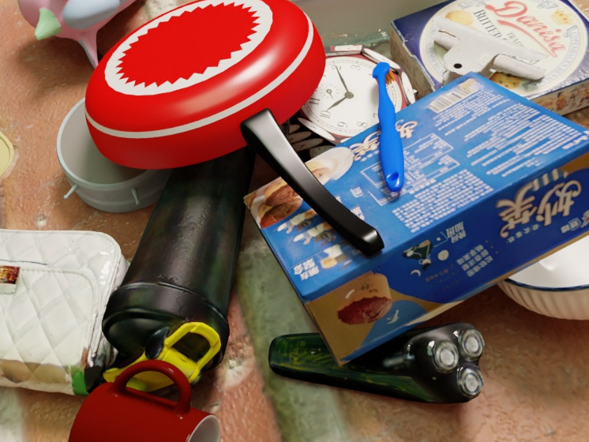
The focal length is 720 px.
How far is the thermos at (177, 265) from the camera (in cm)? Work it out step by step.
Opposite edges: (227, 155), (194, 382)
True size across the line of sight ≈ 18.3 cm
Size in pixels = √((227 - 194)² + (382 - 155)²) = 229 px
Distance from the camera = focal length × true size / size in pixels = 720 × 18.3 / 229 = 57.5 cm
